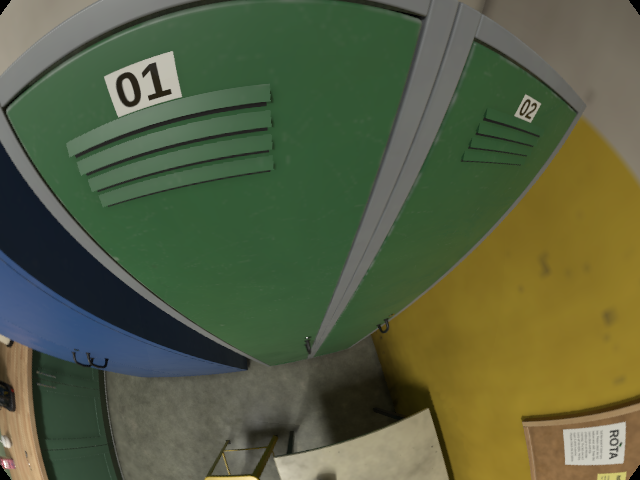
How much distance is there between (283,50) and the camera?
3.42 inches

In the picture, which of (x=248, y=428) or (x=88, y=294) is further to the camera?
(x=248, y=428)

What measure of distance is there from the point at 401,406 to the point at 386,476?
72.5 centimetres

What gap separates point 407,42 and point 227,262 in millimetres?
238

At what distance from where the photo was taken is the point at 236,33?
0.240 ft

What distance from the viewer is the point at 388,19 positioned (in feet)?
0.260

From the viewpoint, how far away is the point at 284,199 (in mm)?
177

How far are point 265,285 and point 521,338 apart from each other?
0.713 meters

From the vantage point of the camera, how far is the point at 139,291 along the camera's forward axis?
0.230 m

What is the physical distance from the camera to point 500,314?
1.808ft

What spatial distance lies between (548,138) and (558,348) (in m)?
0.541

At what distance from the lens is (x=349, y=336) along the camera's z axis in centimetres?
95.8

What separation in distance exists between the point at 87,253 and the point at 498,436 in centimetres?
128.9

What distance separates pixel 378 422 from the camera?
4.282ft

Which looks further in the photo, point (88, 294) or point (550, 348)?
point (550, 348)

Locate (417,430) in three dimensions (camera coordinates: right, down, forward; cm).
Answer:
(42.5, 83.1, 72.9)

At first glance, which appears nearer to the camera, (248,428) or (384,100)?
(384,100)

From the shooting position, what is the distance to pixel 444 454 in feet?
2.490

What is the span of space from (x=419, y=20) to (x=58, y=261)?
47.8 cm

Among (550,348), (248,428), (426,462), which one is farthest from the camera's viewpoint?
(248,428)

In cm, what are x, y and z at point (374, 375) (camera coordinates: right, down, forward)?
(40.3, 100.1, 151.3)

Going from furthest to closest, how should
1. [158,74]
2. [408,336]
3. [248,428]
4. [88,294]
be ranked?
[248,428] > [408,336] > [88,294] > [158,74]

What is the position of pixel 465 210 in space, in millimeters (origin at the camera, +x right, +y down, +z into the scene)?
(194, -39, 272)
